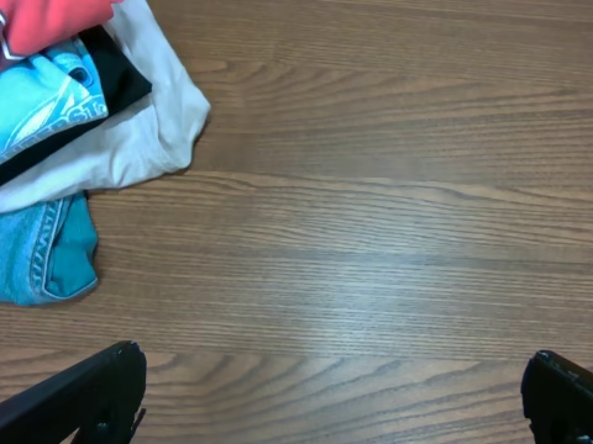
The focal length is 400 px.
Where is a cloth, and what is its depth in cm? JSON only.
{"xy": [16, 258], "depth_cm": 30.4}
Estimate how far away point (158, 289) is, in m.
0.335
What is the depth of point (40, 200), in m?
0.316
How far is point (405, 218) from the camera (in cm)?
37.3
